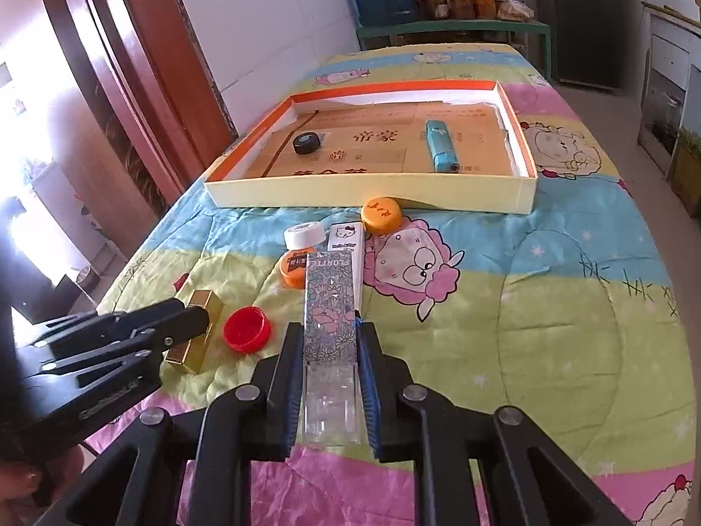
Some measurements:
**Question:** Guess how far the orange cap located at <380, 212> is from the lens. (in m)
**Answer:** ~0.23 m

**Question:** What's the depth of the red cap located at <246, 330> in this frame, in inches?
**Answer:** ~8 in

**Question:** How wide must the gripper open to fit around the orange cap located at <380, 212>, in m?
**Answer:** ~0.03 m

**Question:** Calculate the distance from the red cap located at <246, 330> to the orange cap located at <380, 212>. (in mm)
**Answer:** ~127 mm

